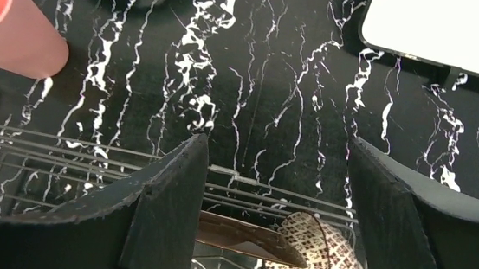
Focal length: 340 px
Splitting the photo down the middle, which half would be safe to throw away if the salmon-pink plastic cup at pixel (x=34, y=52) is needed, right or left? -> right
Of right or left, which half of the picture lacks the salmon-pink plastic cup at pixel (x=34, y=52)? -> right
